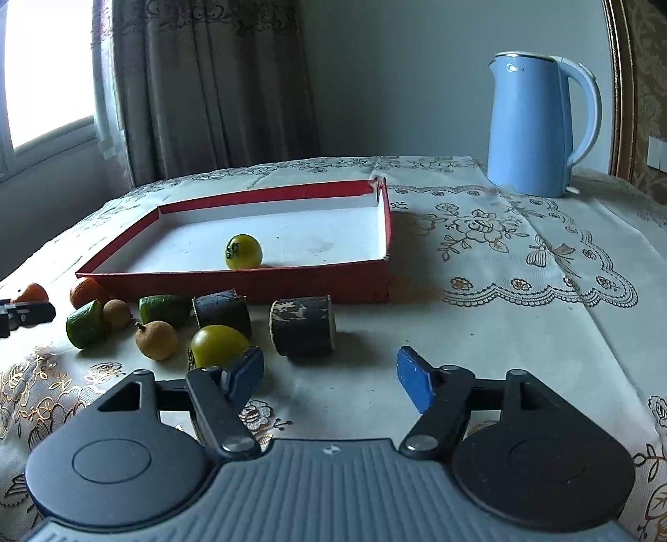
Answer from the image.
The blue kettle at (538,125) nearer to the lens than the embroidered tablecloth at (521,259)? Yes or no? No.
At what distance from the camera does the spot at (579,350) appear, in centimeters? The camera is 15.2 centimeters from the spot at (579,350).
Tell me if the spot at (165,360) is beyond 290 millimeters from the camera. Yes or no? No.
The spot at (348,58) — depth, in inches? Depth: 41.8 inches.
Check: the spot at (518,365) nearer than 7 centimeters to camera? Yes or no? No.
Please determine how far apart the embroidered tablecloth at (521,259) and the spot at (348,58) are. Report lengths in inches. roughly 47.6 inches
